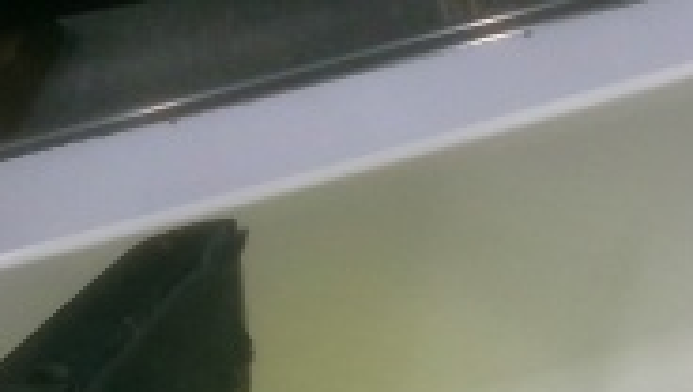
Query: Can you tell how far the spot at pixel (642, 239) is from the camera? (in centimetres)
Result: 15.6 centimetres
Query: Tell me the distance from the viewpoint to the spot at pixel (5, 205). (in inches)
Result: 11.0 inches
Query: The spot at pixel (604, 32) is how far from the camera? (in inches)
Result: 10.4 inches
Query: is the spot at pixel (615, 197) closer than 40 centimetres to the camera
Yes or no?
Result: yes
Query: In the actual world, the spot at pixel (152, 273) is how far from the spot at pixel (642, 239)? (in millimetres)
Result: 105 millimetres
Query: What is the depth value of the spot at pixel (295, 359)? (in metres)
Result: 0.166 metres
